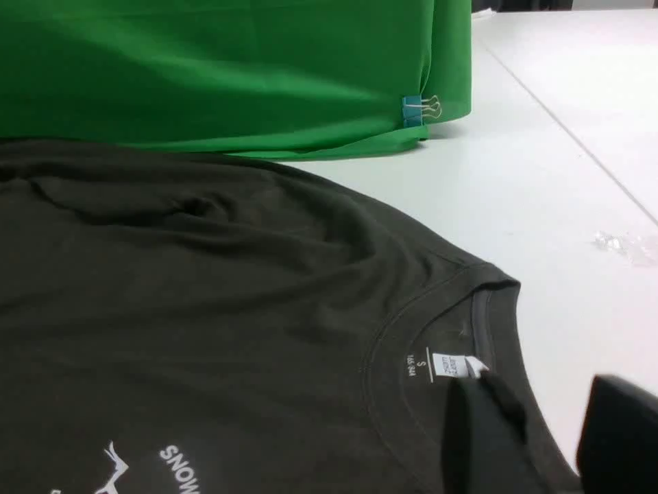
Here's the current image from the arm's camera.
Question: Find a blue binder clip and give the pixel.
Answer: (421, 110)

